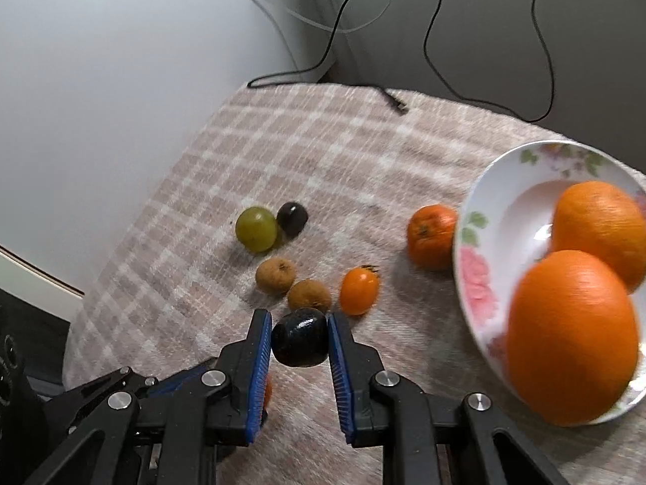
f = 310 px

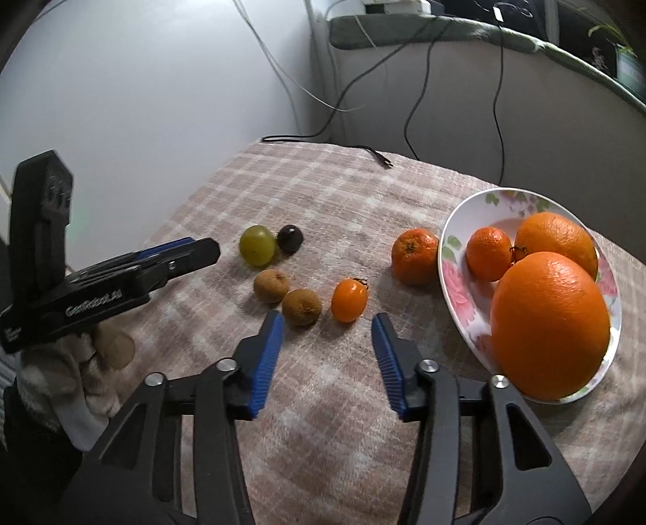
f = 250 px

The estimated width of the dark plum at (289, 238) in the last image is 2.3 centimeters.
